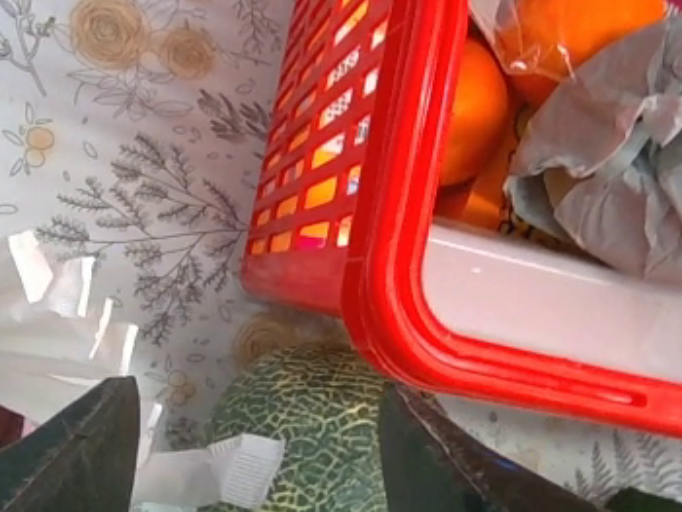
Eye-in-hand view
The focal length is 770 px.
Input: Compute the depth of the surface at (61,440) in camera coordinates. Tell me briefly.
Output: Approximately 101 mm.
Input: What depth does the camera see the surface at (505,10) at? Answer in a sentence.
Output: I'd estimate 361 mm.
Input: What's the camera's distance to the surface at (303,485)? Tell me briefly.
Output: Looks like 286 mm.
Input: From the surface at (505,10), how far is the surface at (538,156)? Tell me briefly.
Output: 72 mm or so.
Input: Quick one: depth of the surface at (437,341)? Answer in a sentence.
Output: That's 168 mm.
Input: Along the viewing direction, how far away is the surface at (499,363)? Answer in a sentence.
Output: It's about 175 mm away.
